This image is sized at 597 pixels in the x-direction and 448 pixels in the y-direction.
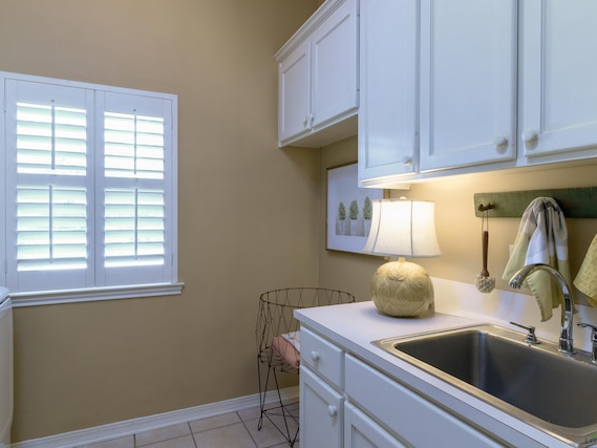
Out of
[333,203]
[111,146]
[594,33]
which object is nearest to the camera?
[594,33]

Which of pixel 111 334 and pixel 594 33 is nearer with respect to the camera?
pixel 594 33

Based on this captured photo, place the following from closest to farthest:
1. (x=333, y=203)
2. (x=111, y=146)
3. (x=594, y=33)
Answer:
(x=594, y=33), (x=111, y=146), (x=333, y=203)

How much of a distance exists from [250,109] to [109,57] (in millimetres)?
884

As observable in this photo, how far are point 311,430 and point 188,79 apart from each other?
2112 millimetres

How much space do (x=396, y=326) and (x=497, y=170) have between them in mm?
683

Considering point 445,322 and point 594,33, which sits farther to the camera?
point 445,322

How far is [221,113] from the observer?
244cm

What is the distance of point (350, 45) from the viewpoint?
5.66 feet

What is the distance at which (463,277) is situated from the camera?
158 centimetres

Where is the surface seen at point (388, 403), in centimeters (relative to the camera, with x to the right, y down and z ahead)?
(27, 53, 108)

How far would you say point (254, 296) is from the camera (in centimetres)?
255

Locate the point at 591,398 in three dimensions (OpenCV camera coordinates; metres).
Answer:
(0.81, 0.48, 1.01)

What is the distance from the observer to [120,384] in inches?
86.7

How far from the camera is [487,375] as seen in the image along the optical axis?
1307 millimetres

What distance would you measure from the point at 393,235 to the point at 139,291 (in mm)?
1570

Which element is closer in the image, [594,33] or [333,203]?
[594,33]

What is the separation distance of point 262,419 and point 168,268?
1168 mm

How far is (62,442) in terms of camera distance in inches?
81.3

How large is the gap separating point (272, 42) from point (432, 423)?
97.4 inches

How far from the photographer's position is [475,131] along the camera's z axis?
1.14 meters

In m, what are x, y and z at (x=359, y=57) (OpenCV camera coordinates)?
(0.28, -0.77, 1.68)

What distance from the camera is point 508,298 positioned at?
1.39m
